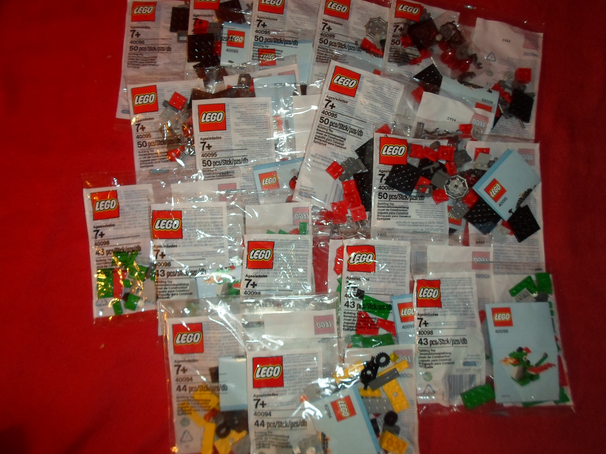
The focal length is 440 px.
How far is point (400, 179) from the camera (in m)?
0.494
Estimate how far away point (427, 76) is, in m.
0.531
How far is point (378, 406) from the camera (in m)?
0.455
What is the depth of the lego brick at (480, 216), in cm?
50.2
